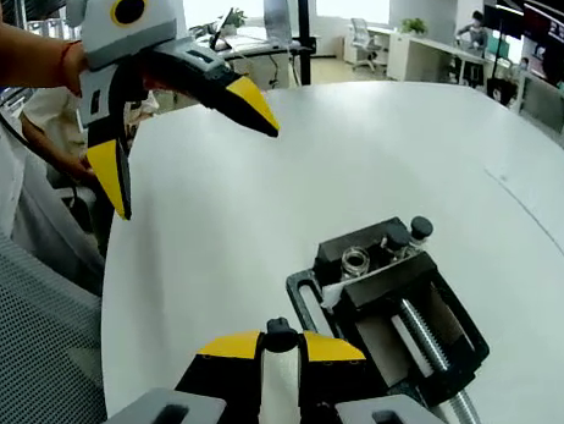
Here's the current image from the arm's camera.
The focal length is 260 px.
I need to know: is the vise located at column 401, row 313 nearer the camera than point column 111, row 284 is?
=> Yes.
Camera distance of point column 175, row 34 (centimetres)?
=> 16.4 centimetres.
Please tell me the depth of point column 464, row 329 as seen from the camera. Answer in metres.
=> 0.170 metres.
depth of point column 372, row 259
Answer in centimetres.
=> 19.4 centimetres.
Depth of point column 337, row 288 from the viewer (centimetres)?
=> 17.2 centimetres.
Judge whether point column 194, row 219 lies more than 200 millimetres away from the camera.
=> Yes.
